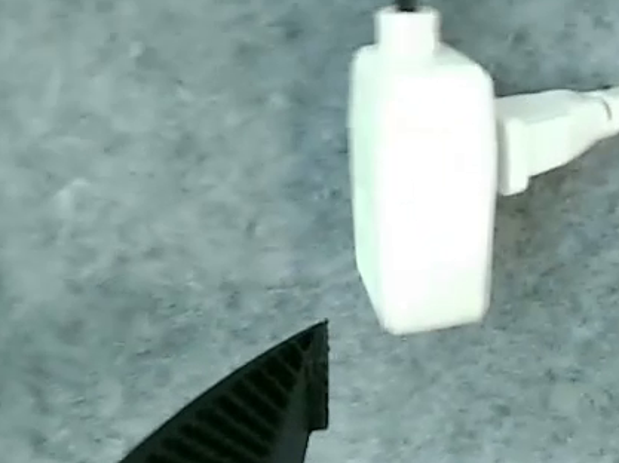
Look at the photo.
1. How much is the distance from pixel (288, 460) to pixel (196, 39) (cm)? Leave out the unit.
7.7
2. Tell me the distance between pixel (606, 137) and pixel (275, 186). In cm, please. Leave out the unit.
6.5
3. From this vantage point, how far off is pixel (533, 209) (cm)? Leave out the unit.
14.1
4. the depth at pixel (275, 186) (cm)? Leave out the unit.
14.1
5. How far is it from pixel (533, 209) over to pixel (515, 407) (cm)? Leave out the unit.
5.6
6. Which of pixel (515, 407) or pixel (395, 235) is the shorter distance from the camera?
pixel (395, 235)
